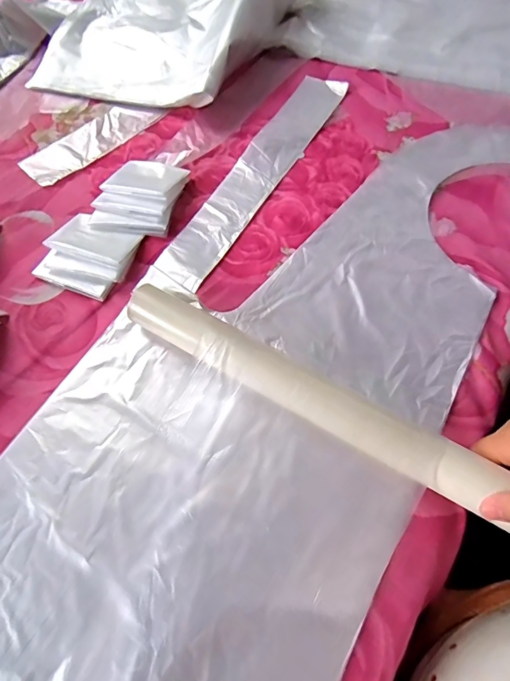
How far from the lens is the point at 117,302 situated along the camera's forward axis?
411mm

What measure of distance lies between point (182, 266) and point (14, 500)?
0.833ft

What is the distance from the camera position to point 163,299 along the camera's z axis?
0.377 meters

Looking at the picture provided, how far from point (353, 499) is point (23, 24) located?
0.745m

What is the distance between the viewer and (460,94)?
532 millimetres

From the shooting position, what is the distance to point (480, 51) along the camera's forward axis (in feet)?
1.800

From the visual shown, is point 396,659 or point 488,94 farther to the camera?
point 488,94

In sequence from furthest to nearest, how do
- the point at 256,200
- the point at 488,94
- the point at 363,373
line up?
the point at 488,94 → the point at 256,200 → the point at 363,373

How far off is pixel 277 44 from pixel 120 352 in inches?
19.28

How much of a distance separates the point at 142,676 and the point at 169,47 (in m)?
0.671

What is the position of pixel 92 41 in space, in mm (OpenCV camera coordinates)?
(-228, -420, 580)

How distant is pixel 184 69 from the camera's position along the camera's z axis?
523 millimetres

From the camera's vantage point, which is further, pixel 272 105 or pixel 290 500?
pixel 272 105

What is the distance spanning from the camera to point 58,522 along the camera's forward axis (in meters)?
0.323

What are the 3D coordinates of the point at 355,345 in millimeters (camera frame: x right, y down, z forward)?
(94, 4, 386)

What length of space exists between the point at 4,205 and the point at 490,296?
530 millimetres

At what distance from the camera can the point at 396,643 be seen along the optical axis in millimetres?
285

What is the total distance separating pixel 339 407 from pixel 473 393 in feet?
0.415

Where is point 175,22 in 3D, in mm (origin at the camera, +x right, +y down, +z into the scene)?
(-111, -445, 577)

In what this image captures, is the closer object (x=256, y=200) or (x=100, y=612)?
(x=100, y=612)

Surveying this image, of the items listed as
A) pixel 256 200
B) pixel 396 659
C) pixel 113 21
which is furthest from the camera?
pixel 113 21

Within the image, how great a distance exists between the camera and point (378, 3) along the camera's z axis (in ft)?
1.966

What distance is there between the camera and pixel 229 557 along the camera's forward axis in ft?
1.005
